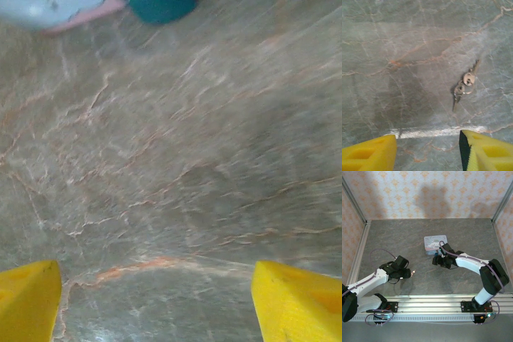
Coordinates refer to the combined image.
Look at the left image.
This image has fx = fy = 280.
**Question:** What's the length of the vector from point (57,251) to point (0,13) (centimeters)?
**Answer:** 12.9 centimeters or so.

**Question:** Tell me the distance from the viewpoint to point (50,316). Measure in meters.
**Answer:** 0.086 meters, roughly.

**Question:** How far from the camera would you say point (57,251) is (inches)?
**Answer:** It's 6.7 inches away.

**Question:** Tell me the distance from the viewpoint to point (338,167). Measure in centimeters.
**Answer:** That's 10.6 centimeters.

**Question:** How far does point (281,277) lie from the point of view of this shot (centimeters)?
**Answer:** Somewhere near 7.9 centimeters.

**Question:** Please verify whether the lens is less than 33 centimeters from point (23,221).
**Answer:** yes

